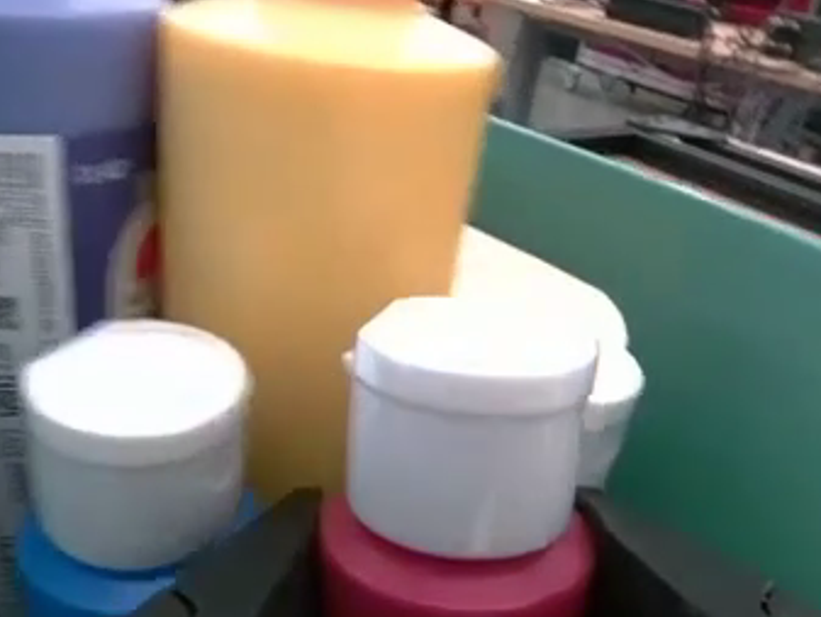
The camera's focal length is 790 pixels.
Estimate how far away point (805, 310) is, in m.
0.117
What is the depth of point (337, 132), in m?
0.097
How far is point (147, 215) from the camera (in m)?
0.120
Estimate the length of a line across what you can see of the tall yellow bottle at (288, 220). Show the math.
Physical size ~ 4.4 cm
Endpoints: (159, 219), (463, 223)
Size in the image = sqrt((463 - 159)**2 + (223 - 219)**2) = 304 px
